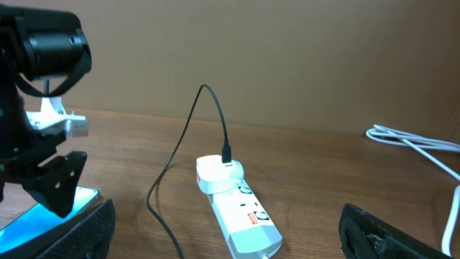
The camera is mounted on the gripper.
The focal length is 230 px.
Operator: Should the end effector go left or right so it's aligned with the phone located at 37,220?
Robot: left
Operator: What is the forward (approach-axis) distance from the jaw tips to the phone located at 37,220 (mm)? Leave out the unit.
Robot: 153
